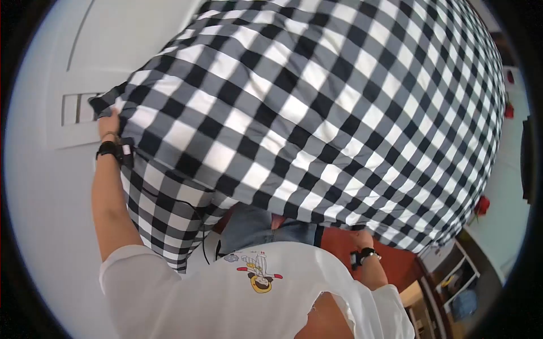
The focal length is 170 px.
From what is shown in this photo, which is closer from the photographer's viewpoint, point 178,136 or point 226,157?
point 178,136

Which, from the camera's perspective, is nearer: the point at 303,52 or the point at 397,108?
the point at 303,52

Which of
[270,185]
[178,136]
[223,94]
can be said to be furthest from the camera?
[270,185]

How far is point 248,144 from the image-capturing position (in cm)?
46.3

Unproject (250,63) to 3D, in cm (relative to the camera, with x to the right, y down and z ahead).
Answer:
(-4.9, -25.0, 39.7)

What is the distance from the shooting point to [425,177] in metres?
0.497

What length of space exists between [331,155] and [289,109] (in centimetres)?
20.1

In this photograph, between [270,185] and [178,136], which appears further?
[270,185]

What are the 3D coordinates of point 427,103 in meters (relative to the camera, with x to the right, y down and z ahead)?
(0.554, -0.201, 0.397)

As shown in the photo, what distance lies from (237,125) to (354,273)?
0.600m

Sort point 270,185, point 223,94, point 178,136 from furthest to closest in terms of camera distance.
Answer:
point 270,185 > point 223,94 > point 178,136

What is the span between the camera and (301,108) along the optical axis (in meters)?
0.435

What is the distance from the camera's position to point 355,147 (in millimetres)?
495

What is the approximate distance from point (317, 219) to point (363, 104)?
1.396ft

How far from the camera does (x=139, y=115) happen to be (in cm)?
32.3

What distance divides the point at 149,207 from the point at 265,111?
457 millimetres

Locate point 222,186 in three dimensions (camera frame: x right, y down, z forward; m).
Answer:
(-0.124, 0.069, 0.443)

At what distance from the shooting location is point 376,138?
1.593 ft

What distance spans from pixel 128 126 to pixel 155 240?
16.84 inches

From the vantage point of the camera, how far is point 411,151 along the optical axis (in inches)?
18.98

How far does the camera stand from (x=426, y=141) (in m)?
0.457

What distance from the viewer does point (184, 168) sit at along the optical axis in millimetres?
392

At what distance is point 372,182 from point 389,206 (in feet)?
0.509
